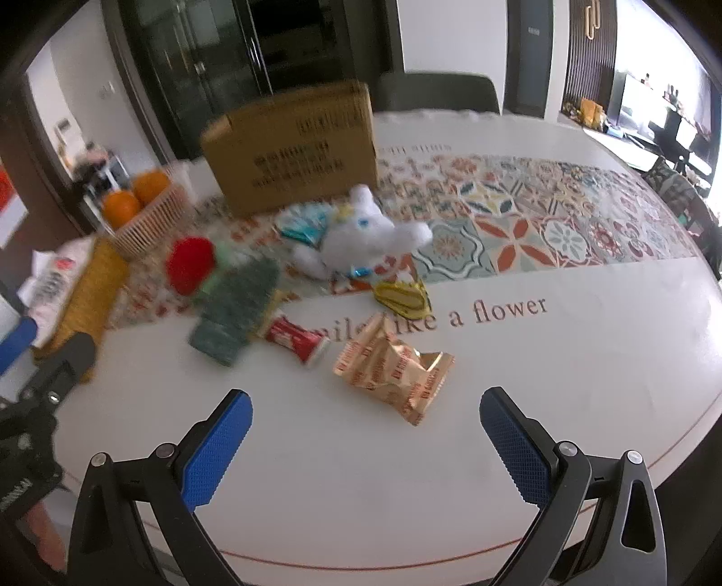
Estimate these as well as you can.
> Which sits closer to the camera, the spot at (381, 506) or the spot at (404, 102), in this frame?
The spot at (381, 506)
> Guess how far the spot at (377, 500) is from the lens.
18.6 centimetres
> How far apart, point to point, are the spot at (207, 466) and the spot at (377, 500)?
16.9 centimetres
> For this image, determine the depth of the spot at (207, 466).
6.7 centimetres
